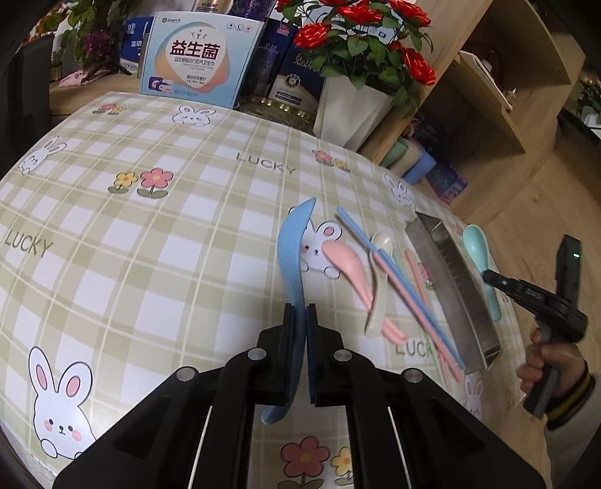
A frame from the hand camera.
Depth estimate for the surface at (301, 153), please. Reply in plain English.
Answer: Close to 390 millimetres.
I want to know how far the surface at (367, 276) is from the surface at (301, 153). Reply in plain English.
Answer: roughly 250 millimetres
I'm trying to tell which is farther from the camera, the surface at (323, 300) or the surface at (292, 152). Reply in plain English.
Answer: The surface at (292, 152) is more distant.
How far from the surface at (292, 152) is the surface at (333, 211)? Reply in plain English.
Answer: Somewhere around 142 millimetres.
